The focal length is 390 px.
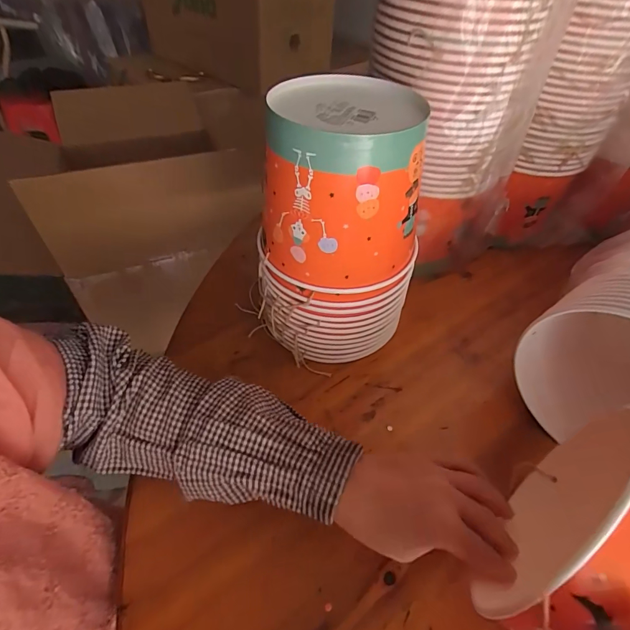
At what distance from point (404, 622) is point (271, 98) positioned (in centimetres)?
40.6

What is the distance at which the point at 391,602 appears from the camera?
0.286 metres

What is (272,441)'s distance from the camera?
0.295 metres

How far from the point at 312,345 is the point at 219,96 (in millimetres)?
1127

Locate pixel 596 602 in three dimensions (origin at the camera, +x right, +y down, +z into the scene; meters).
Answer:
(0.134, 0.137, 0.181)

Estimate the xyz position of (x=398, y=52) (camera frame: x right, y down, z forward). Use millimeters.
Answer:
(77, -242, 350)

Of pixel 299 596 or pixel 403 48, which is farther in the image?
pixel 403 48

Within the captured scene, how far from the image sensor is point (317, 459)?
11.34 inches

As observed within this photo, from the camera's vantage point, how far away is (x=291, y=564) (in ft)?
0.987

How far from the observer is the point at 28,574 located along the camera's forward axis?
0.769 ft

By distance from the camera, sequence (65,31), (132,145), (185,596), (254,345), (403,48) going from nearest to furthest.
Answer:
(185,596), (403,48), (254,345), (132,145), (65,31)

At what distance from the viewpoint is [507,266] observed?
0.550 metres

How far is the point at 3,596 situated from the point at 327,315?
278 mm

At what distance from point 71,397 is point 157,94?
114.5 cm

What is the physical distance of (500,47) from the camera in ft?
1.029

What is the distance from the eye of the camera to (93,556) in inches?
11.41

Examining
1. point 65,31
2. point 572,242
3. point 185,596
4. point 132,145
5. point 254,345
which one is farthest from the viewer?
point 65,31

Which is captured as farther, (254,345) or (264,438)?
(254,345)

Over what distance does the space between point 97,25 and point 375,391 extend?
189.3cm

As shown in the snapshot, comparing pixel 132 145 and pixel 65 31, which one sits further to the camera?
pixel 65 31

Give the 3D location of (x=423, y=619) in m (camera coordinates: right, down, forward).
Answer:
(0.078, 0.219, 0.280)

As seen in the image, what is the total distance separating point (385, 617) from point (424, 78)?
0.438m

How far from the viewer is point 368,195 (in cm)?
28.9
